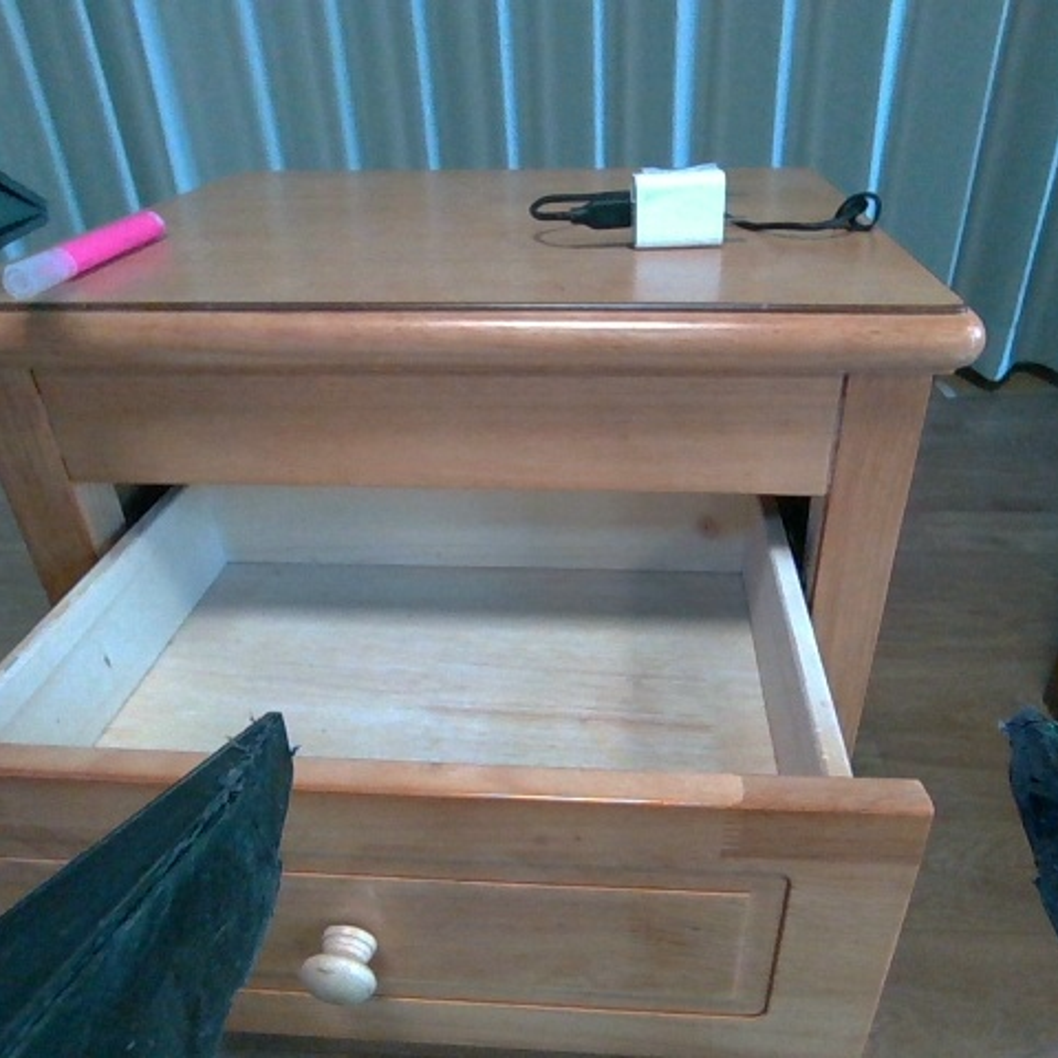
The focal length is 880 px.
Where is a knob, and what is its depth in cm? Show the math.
Pixel: (338, 975)
Endpoints: (303, 965), (369, 965)
Span in the image = 369 - 303 = 66 px
Physical span ≈ 2.2 cm
Depth = focal length · physical span / span in the image = 880 · 2.2 / 66 = 29.3 cm
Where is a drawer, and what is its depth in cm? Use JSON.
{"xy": [594, 821], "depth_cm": 25.5}
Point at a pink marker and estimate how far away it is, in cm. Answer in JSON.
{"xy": [80, 254], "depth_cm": 43.2}
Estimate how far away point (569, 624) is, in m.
0.497
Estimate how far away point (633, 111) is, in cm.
144.7
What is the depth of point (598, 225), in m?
0.459
